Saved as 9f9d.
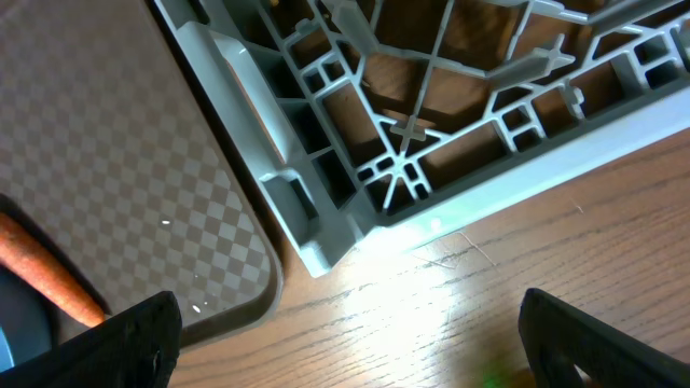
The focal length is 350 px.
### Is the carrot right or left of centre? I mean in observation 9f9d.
Left

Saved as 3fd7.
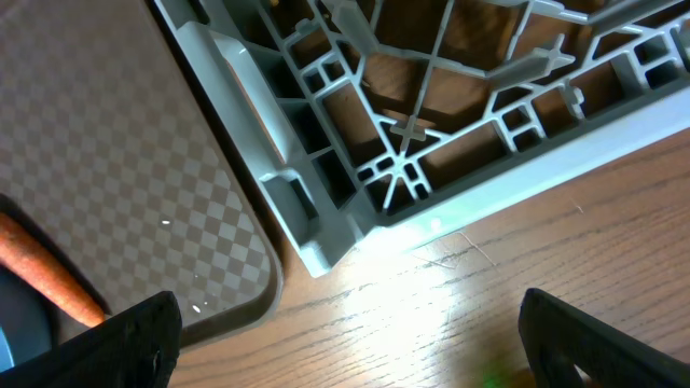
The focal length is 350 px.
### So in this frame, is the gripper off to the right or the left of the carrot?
Right

